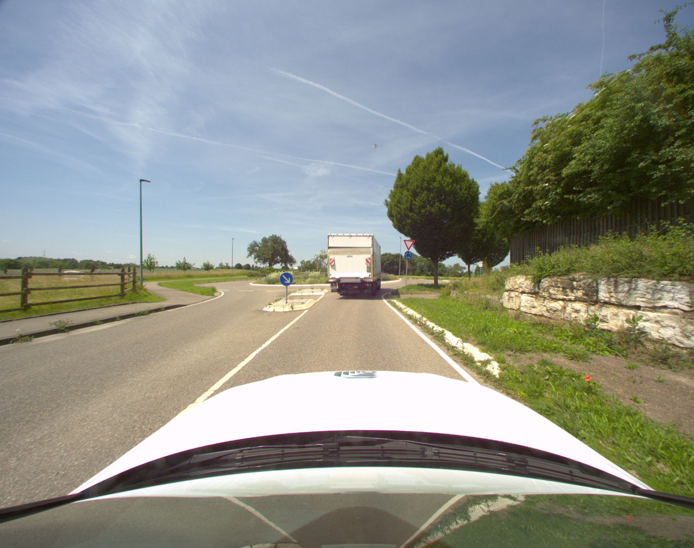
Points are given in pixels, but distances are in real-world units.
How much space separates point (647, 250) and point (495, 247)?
79.2 feet

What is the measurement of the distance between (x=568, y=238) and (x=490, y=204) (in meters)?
2.83

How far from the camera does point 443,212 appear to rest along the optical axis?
17.5 m

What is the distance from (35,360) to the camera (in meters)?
4.68

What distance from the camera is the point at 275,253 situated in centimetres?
7683

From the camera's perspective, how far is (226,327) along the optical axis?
742cm

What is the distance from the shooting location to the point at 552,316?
20.0 ft

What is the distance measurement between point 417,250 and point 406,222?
2.46 metres

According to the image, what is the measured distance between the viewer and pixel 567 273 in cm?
577

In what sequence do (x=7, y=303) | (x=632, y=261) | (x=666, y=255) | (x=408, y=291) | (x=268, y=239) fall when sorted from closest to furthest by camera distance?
(x=666, y=255) < (x=632, y=261) < (x=7, y=303) < (x=408, y=291) < (x=268, y=239)

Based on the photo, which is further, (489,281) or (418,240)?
(418,240)

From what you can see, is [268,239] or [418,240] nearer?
[418,240]

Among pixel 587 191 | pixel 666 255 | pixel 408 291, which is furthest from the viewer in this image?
pixel 408 291

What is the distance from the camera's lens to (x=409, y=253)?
730 inches

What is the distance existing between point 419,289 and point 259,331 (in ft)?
48.4

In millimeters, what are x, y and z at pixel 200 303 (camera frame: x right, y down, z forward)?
(-7891, 1609, 13587)

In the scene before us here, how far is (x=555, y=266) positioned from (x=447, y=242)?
12.2 metres

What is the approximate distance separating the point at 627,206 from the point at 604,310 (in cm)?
329

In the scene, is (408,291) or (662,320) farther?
(408,291)

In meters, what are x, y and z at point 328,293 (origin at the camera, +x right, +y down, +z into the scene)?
(-1.69, 1.46, 18.56)

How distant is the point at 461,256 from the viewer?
2717cm

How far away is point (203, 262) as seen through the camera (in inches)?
2294

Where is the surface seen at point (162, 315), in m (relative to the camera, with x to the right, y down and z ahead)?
(-7.16, 1.60, 9.80)
